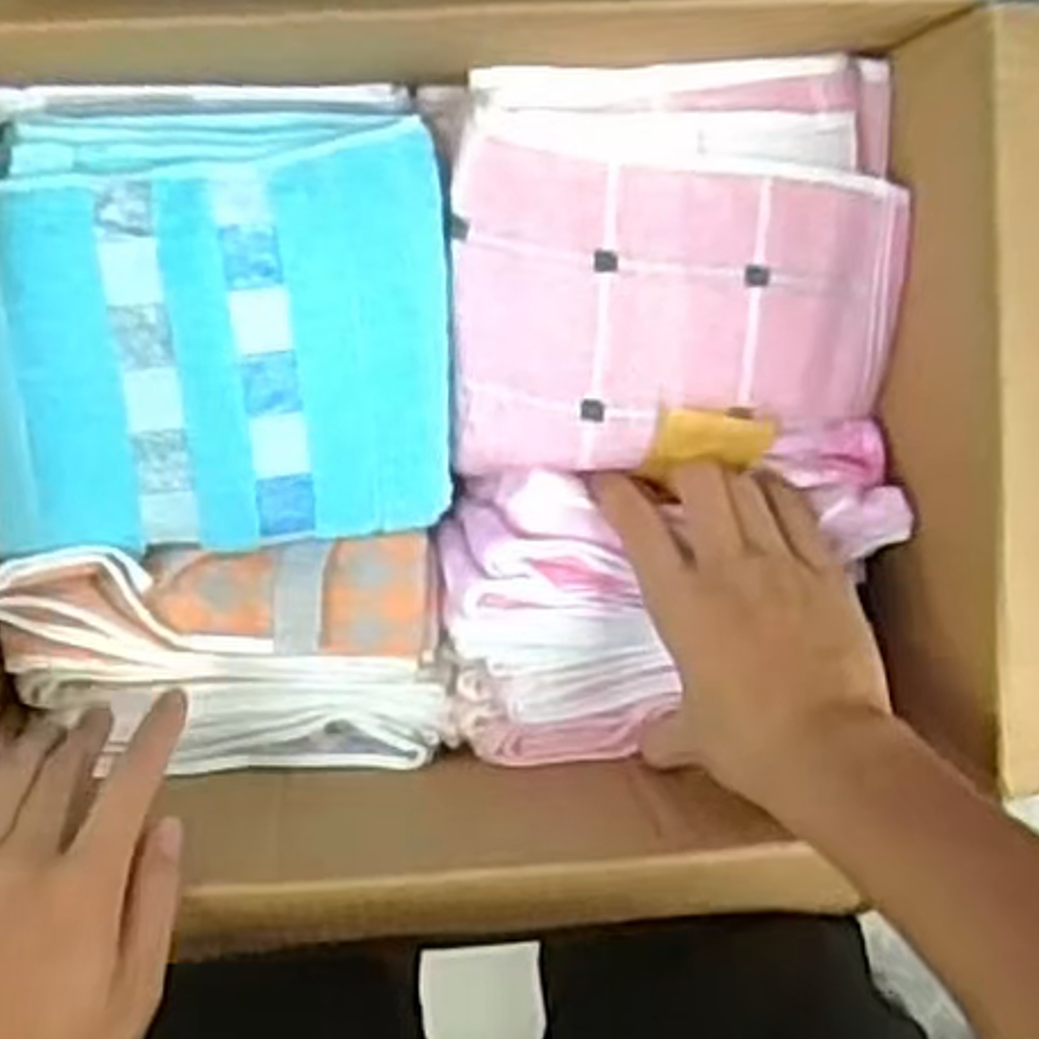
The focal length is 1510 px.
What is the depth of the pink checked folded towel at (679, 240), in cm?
63.5
